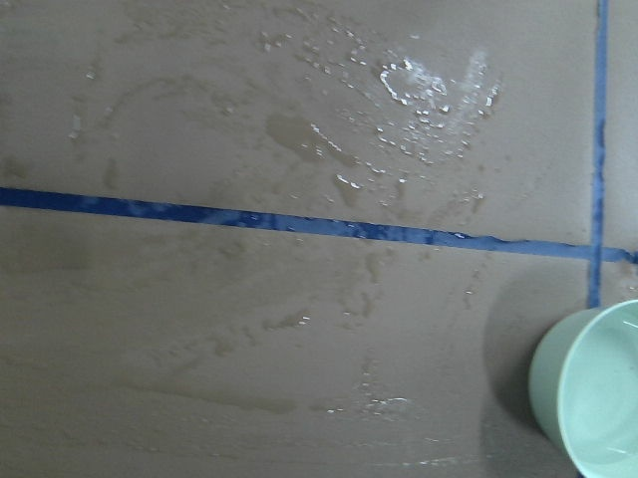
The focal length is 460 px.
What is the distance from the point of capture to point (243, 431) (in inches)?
10.80

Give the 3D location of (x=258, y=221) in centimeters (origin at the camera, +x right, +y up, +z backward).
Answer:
(-3.7, 1.2, -28.2)

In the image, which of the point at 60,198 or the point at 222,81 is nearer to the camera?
the point at 60,198

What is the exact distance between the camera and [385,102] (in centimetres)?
30.2

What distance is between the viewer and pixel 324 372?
286mm

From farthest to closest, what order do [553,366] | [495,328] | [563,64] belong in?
[563,64], [495,328], [553,366]

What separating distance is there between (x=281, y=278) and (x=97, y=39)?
0.578 ft

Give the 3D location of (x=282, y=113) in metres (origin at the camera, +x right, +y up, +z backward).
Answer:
(-0.023, 0.080, -0.288)

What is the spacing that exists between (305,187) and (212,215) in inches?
2.32

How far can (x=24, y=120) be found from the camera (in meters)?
0.26

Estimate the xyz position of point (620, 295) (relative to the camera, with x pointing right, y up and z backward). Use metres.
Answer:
(0.215, -0.038, -0.331)

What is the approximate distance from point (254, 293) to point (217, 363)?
0.152ft

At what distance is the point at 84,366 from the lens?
0.850 ft

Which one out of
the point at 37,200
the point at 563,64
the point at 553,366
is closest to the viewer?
the point at 37,200

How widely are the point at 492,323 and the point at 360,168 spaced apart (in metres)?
0.14

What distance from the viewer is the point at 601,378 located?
318 millimetres

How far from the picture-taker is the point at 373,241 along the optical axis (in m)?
0.30

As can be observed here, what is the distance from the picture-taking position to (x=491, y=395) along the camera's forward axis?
307 mm

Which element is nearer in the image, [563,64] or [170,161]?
[170,161]

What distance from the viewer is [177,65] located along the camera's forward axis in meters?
0.28

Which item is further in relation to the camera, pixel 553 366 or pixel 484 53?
pixel 484 53

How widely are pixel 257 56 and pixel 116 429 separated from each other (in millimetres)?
235

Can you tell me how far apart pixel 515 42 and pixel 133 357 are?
1.063ft
